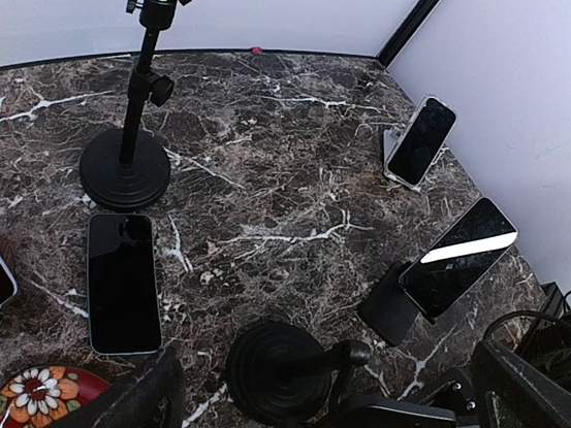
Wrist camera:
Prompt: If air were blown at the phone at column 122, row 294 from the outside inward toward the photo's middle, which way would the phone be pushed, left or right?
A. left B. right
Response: B.

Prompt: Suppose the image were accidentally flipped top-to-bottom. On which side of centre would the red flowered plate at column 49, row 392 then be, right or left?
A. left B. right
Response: A.

